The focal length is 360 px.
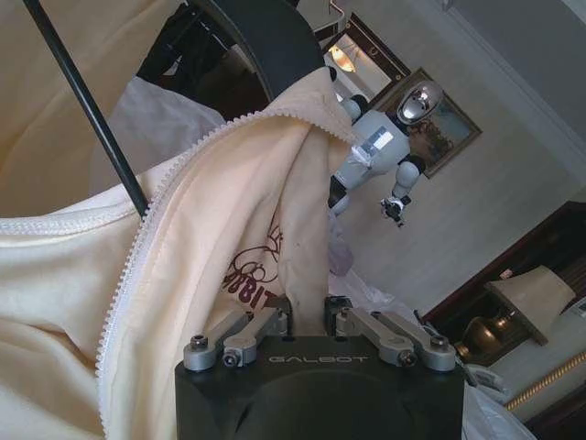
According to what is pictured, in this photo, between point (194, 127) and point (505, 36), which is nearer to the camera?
point (194, 127)

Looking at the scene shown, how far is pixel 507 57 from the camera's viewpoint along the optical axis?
9.937 feet

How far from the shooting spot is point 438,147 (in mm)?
3285

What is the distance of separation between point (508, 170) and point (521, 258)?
2.589 ft

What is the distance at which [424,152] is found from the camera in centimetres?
330.4

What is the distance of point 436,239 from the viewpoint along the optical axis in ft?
11.14

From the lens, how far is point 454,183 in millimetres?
3314

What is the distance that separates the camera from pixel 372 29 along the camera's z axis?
3.27 metres

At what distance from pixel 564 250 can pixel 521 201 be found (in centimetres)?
53.7

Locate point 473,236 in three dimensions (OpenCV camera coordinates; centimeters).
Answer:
(172.6, 12.5, 333.2)

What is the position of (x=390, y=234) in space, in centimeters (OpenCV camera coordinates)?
(98.1, 11.2, 346.4)

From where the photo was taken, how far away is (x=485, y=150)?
10.622ft

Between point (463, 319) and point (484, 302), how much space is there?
0.25m

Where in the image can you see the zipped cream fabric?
(230,230)

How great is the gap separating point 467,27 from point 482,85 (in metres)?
0.52

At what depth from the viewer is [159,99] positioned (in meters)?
1.06

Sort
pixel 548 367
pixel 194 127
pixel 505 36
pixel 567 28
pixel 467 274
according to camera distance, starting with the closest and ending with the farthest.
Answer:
pixel 194 127 → pixel 548 367 → pixel 567 28 → pixel 505 36 → pixel 467 274
